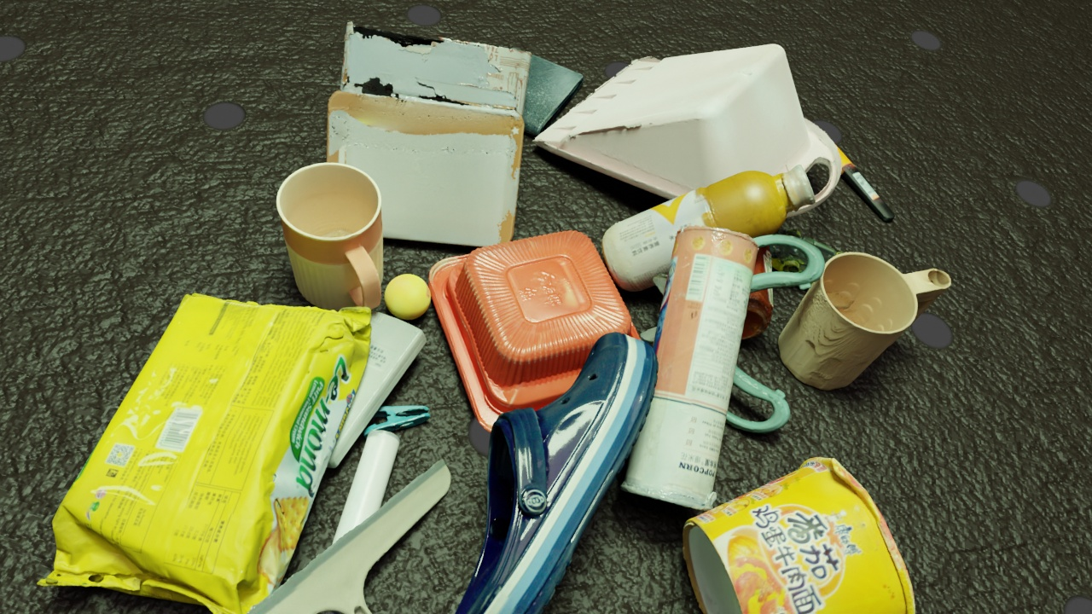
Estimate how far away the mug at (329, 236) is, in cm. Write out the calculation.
Opposite edges: (329, 162), (329, 309)
Actual size across the line of sight ≈ 12.5 cm
Apparent size = 309 - 162 = 147 px
Focal length ≈ 780 px
Distance = focal length × actual size / apparent size = 780 × 12.5 / 147 = 66.3 cm
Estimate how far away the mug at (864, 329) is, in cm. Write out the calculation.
Opposite edges: (938, 268), (819, 389)
Actual size across the line of sight ≈ 15.2 cm
Apparent size = √((938 - 819)² + (389 - 268)²) = 170 px
Distance = focal length × actual size / apparent size = 780 × 15.2 / 170 = 69.7 cm
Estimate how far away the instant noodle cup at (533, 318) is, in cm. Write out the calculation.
Opposite edges: (450, 350), (617, 289)
Actual size across the line of sight ≈ 15.4 cm
Apparent size = √((617 - 450)² + (350 - 289)²) = 178 px
Distance = focal length × actual size / apparent size = 780 × 15.4 / 178 = 67.5 cm
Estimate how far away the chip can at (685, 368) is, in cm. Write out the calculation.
Opposite edges: (724, 229), (667, 501)
Actual size across the line of sight ≈ 22.1 cm
Apparent size = √((724 - 667)² + (501 - 229)²) = 278 px
Distance = focal length × actual size / apparent size = 780 × 22.1 / 278 = 62.0 cm
